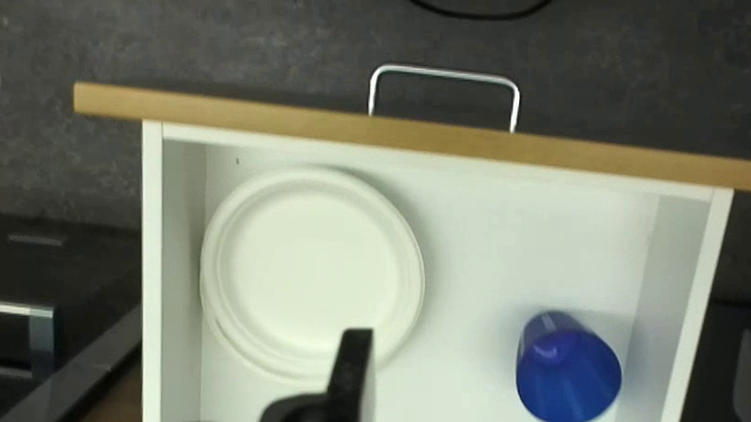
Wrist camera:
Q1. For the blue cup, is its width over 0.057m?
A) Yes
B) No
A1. A) Yes

